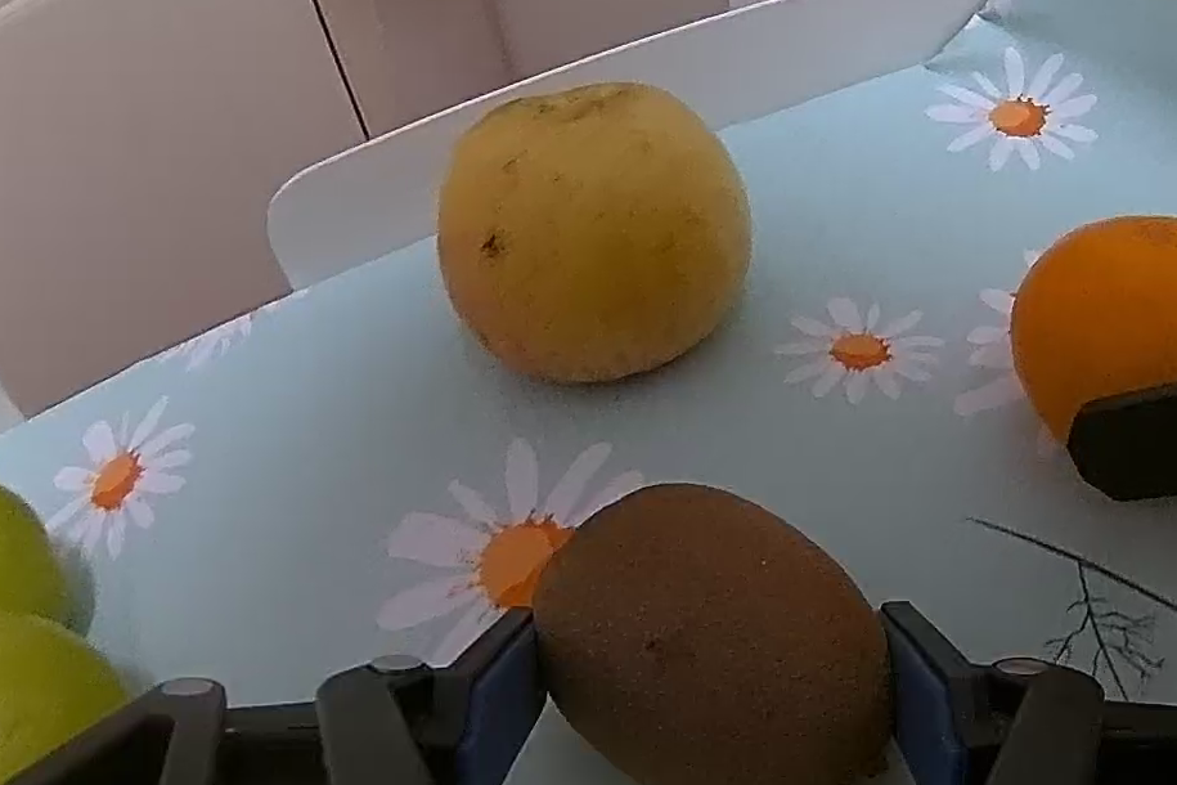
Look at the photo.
Which edge should a side-to-side scan start from, left or right, if the large orange at (1127, 304) is meant to come ahead of the kiwi at (706, 646)?
Answer:
right
Name the side of the kiwi at (706, 646) where the large orange at (1127, 304) isn't, left or right.
Answer:
left
